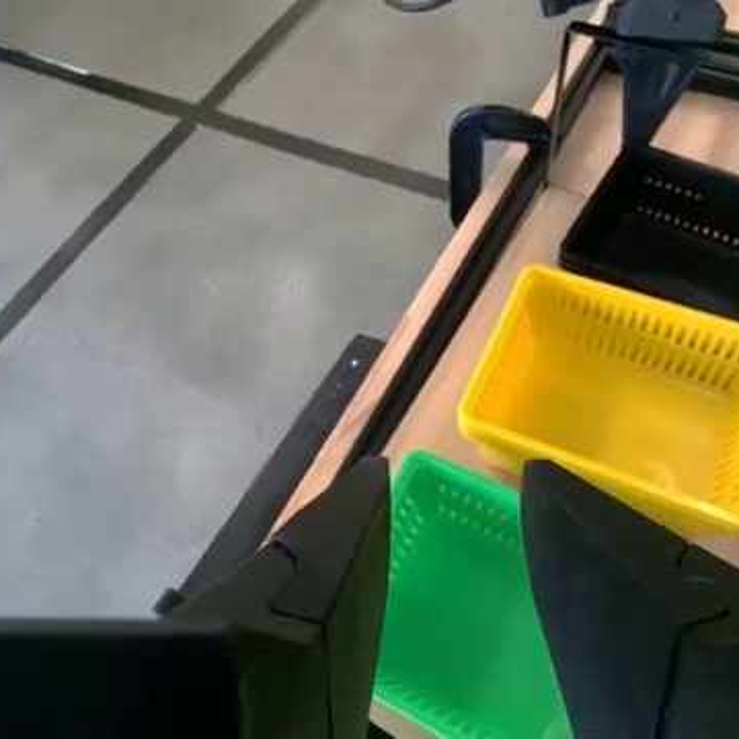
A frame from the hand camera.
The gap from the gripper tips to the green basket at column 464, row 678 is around 11.0 inches.
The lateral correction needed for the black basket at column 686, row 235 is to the right.
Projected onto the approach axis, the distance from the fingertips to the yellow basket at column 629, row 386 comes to 11.7 inches.
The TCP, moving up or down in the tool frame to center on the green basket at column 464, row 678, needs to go 8.4 inches down.
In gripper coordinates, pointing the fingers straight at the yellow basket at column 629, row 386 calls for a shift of 5.1 inches right and 3.8 inches down.
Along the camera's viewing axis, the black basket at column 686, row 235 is 19.2 inches out.
